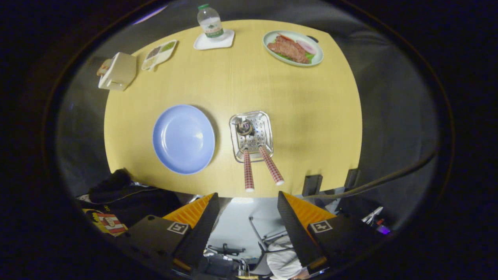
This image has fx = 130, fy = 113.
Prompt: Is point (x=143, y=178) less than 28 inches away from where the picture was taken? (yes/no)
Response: yes

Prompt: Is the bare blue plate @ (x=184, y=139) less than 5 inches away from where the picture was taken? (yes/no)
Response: no

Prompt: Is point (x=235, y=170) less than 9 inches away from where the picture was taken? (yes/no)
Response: no

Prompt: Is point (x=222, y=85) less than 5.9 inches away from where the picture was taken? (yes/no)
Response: no

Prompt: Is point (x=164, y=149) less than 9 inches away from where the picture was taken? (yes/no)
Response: no

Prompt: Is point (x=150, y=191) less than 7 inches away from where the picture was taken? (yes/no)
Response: no

